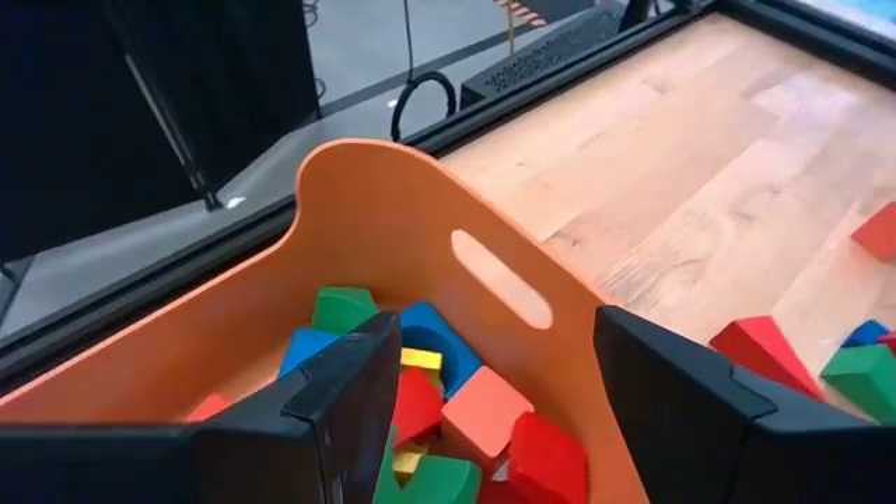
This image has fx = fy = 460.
Hand placement for shoving the tall red block at pixel 751,342 away from the gripper: left or right side of it, from the camera's view?
Left.
If someone meant to list the tall red block at pixel 751,342 and the green block at pixel 343,305 from left to right but mistakenly went right to left, which would they name first, the green block at pixel 343,305 or the tall red block at pixel 751,342?
The tall red block.
A hand sweeping in sideways from the right side of the frame would come level with which one first, the green block at pixel 343,305 or the orange block at pixel 483,410?
The orange block.
